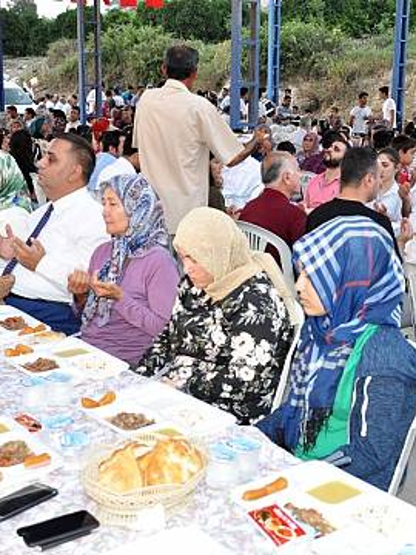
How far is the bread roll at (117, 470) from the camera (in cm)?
181.3
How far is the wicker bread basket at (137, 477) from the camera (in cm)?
175.0
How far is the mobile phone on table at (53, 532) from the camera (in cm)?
169.1
